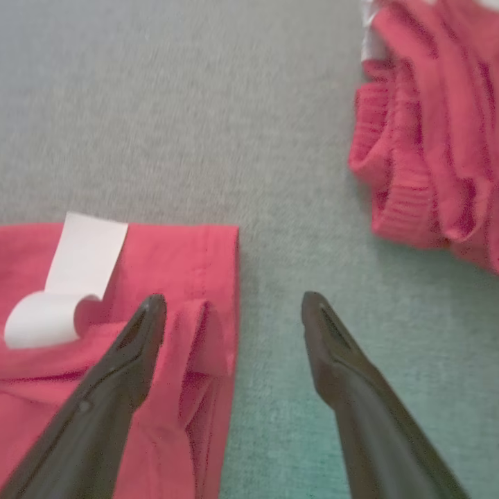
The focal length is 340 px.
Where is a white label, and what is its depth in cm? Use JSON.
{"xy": [75, 276], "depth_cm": 13.4}
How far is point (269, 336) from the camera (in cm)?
13.9
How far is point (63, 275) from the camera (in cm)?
13.5
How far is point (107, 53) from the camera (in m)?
0.210
